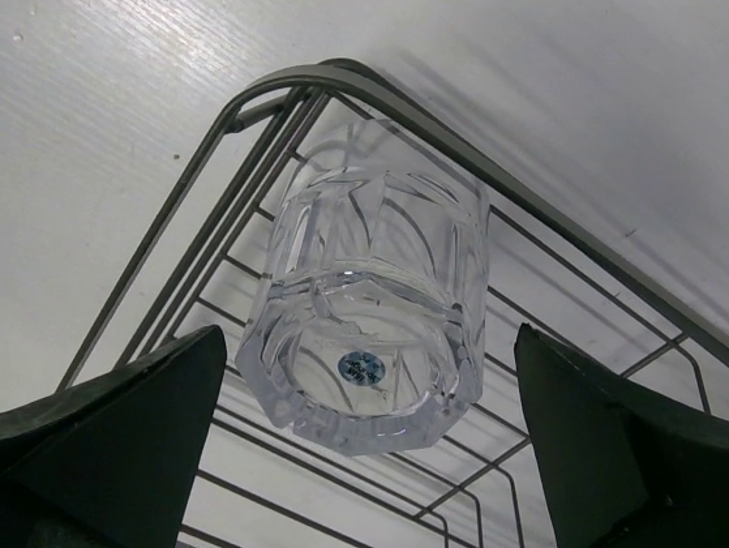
Looking at pixel 464,248 and pixel 618,195, what sits nearer the lens is pixel 464,248.
From the camera's viewpoint, the closer of pixel 454,419 and pixel 587,446 is pixel 587,446.
Looking through the camera, pixel 198,281 is about twenty-seven centimetres away.
The front-to-back separation from pixel 284,38 back to pixel 3,407 is fifteen centimetres.
